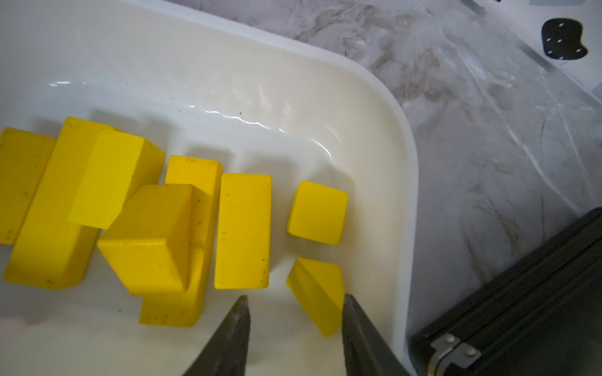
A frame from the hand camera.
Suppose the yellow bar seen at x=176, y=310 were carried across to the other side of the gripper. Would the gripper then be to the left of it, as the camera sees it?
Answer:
Yes
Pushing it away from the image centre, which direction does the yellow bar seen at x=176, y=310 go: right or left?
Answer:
Left
